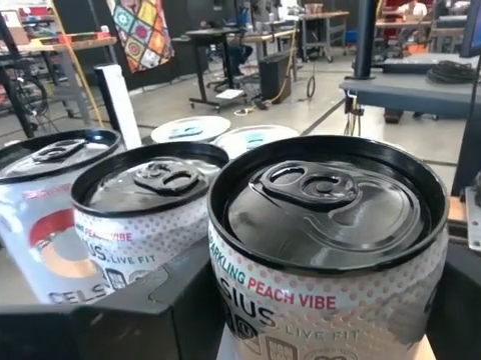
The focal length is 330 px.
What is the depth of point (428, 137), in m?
3.056
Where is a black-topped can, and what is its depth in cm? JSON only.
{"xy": [138, 194], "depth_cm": 10.6}
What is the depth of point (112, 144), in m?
0.139
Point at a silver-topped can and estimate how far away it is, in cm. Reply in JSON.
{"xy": [198, 129], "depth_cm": 21.4}
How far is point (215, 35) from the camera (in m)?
3.714
